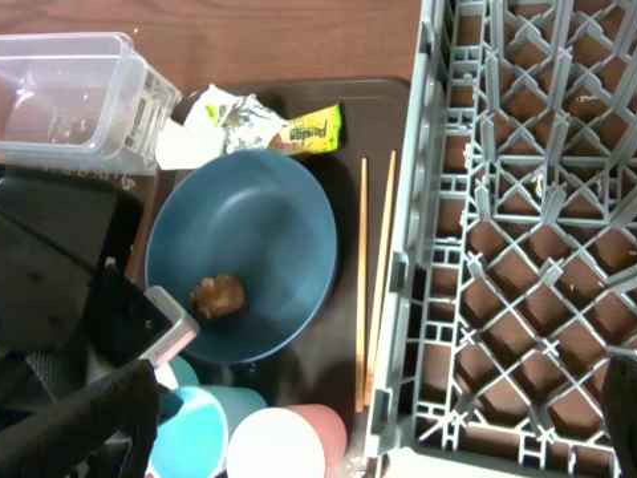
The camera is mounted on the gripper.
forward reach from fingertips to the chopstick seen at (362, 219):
13 in
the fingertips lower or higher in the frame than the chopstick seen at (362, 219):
lower
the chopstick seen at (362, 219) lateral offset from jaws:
1 in to the left
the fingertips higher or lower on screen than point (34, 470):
higher
